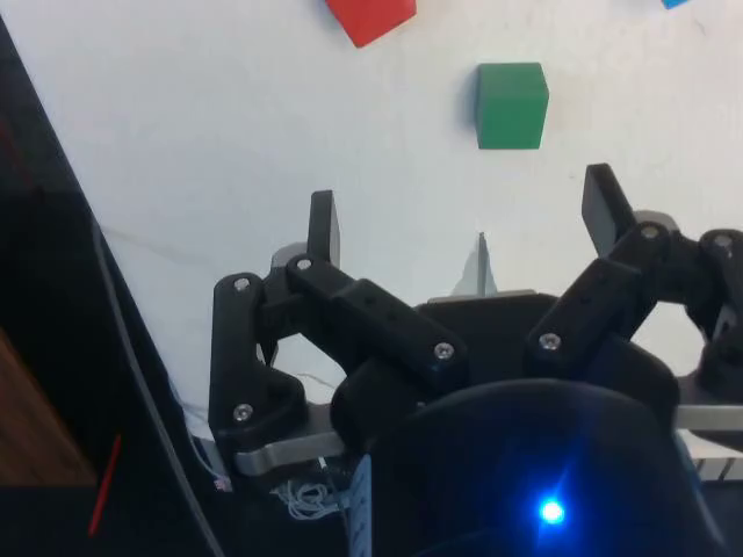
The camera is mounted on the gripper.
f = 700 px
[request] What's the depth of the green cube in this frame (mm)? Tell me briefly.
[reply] 541 mm.
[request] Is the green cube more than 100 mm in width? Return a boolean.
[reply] false
